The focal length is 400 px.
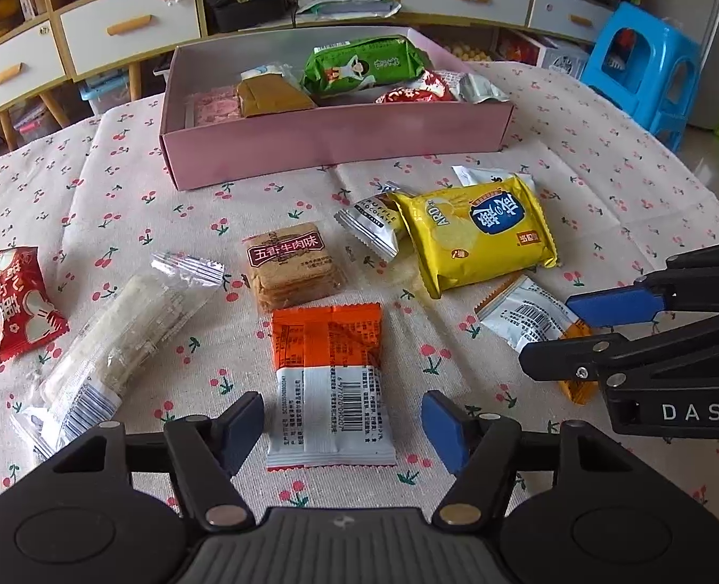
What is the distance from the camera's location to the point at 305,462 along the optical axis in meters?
0.138

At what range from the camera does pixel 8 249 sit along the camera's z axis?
0.570 ft

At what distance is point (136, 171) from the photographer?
0.822ft

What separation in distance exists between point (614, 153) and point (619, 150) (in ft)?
0.046

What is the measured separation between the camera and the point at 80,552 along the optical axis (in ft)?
0.128

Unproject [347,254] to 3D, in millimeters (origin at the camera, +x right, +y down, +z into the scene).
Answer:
(-6, -20, 207)

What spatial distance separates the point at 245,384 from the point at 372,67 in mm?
260

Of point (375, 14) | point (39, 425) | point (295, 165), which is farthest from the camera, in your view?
point (375, 14)

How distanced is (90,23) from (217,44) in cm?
75.0

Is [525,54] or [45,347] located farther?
[525,54]

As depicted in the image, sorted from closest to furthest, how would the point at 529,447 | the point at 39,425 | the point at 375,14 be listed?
the point at 529,447 → the point at 39,425 → the point at 375,14

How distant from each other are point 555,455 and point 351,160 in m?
0.226

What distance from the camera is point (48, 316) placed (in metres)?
0.167

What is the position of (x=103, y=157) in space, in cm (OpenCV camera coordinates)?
(-20.8, -11.3, 26.3)

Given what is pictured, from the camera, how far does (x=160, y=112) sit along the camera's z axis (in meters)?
0.303

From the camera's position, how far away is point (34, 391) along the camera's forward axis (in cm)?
14.3

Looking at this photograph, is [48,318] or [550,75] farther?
[550,75]

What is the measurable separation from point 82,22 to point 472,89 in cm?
99.6

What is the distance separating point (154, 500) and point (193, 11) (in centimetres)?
107.3

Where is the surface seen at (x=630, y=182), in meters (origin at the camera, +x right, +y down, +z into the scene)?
(0.251, -0.103, 0.293)

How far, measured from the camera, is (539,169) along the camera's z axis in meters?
0.283

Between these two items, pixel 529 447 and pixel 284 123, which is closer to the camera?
pixel 529 447

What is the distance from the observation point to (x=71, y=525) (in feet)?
0.145
